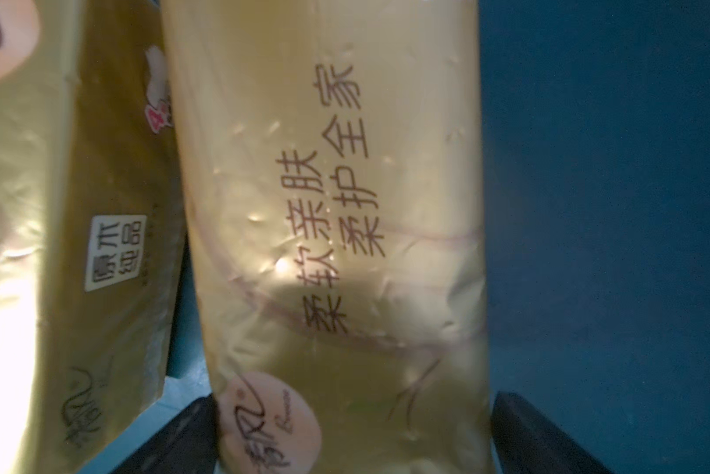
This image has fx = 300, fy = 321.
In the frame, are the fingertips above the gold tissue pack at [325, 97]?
No.
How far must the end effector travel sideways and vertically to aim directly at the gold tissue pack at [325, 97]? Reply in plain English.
For the TCP to aim directly at the gold tissue pack at [325, 97], the required in-plane correction is 0.7 cm to the left and 8.7 cm up.
